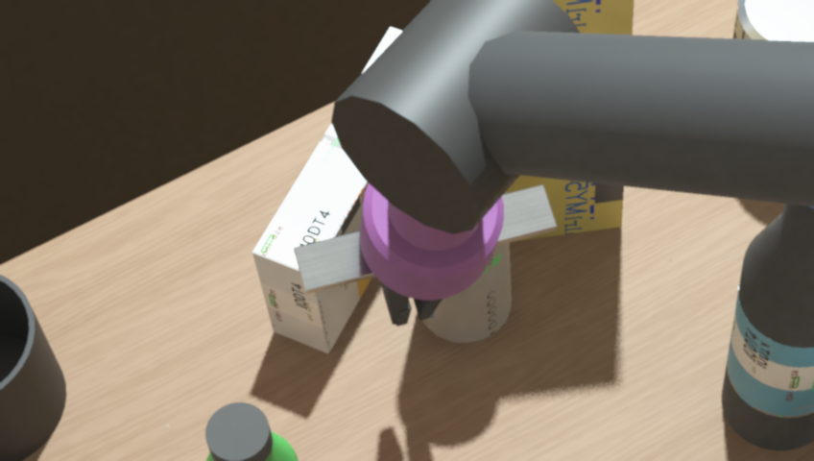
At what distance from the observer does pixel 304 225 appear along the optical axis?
983 mm

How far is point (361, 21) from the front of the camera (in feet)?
5.058

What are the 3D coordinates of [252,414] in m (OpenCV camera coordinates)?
(-0.072, 0.086, 0.855)

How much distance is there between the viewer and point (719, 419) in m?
1.001

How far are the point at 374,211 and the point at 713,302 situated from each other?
30.4 centimetres

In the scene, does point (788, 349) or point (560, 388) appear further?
point (560, 388)

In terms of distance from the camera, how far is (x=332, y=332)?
1032 mm

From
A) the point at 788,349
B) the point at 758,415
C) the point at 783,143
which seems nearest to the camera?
the point at 783,143

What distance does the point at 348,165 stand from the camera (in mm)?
1002

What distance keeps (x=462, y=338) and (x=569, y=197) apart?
0.101 m

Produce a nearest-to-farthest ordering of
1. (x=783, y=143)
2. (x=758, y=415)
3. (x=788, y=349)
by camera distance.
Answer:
(x=783, y=143) → (x=788, y=349) → (x=758, y=415)

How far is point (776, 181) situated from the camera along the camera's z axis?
22.51 inches

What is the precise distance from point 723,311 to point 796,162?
0.484 metres

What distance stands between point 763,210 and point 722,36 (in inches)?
5.15

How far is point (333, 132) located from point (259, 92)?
0.539 meters

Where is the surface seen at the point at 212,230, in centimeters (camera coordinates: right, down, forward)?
(-11.5, 0.0, 109.0)

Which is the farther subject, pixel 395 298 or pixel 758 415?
pixel 758 415

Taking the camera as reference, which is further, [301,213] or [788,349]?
[301,213]

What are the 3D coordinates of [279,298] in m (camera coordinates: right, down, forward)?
(-0.070, 0.037, 1.008)

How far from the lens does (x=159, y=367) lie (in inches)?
41.05

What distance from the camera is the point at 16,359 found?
104.7 cm

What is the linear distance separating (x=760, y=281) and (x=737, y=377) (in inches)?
3.70

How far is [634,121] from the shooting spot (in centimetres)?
60.1
